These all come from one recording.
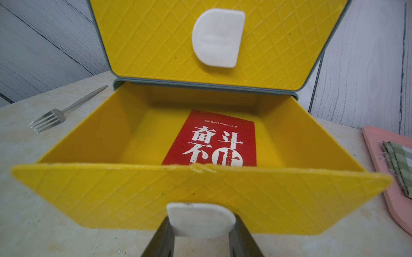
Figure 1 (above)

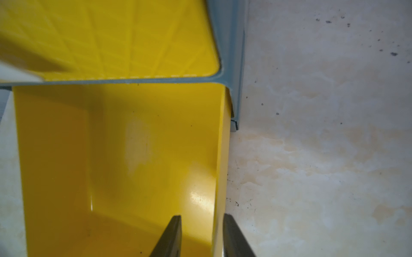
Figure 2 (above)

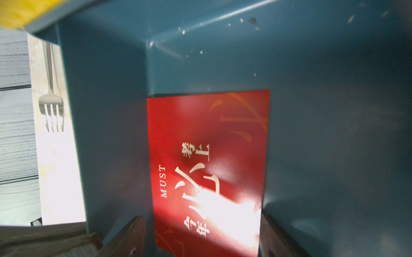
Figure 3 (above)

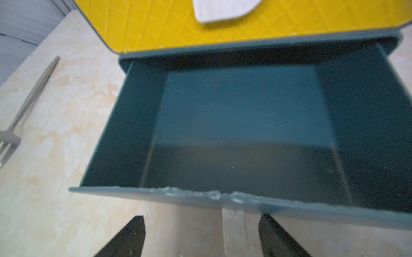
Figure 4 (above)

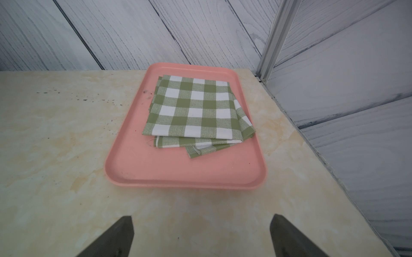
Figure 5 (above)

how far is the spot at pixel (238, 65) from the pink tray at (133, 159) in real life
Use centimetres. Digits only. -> 35.5
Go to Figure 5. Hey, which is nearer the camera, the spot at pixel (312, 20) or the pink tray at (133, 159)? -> pink tray at (133, 159)
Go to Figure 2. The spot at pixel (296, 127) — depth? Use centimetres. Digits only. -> 19.0
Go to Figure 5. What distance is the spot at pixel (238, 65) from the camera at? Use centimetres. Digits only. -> 40.2
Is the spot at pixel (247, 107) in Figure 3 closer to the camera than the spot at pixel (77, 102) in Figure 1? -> yes
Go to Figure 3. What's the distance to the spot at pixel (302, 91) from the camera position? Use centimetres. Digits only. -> 7.3
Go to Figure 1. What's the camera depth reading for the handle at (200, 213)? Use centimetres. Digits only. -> 7.7
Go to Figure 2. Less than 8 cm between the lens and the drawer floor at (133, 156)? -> no
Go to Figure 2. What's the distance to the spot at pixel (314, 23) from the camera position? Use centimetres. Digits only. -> 19.4
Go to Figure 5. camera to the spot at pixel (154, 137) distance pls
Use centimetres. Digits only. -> 22.3
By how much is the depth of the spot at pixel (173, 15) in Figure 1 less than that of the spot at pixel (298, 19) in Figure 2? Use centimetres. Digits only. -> 9.2
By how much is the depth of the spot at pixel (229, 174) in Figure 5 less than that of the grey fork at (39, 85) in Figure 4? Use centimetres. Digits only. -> 5.6
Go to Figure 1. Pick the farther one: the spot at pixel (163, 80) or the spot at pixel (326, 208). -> spot at pixel (163, 80)
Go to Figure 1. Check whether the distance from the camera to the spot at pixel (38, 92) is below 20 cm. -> no
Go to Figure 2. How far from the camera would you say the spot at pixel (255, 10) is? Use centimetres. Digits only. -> 21.7
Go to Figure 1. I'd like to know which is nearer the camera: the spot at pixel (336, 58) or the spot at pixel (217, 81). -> spot at pixel (217, 81)
